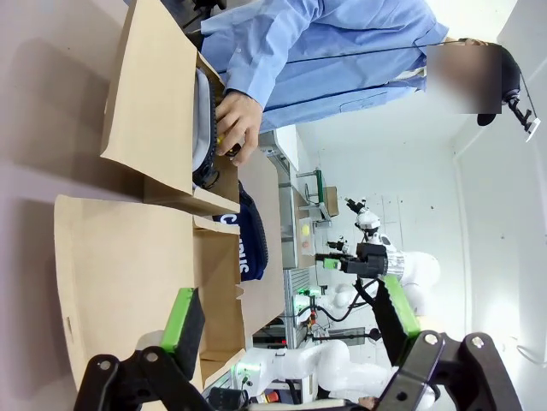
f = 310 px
Query: What is the depth value of the surface at 475,175? Tell me briefly.
Result: About 2.94 metres from the camera.
Query: So how far away from us is the surface at 341,301 in this picture? Tell me briefly.
Result: 2.02 metres.
Query: Find the depth of the surface at 306,317. Answer in a sentence.
Result: That's 2.11 metres.
Query: Please report the distance between the lens and the surface at 124,287. Answer in a sentence.
Result: The depth is 0.28 metres.
Query: How far back from the lens is the surface at 41,376? Tell me briefly.
Result: Somewhere near 0.22 metres.
Query: In this photo, does the surface at 308,219 lie less than 1 metre from the point the shot was taken from? True or false?
Result: false
Query: Using depth, how far is the surface at 341,301 from the surface at 306,317? Answer in a sentence.
Result: That's roughly 0.28 metres.
Query: What's the camera's distance to the surface at 16,238? Tell me briefly.
Result: Around 0.22 metres.
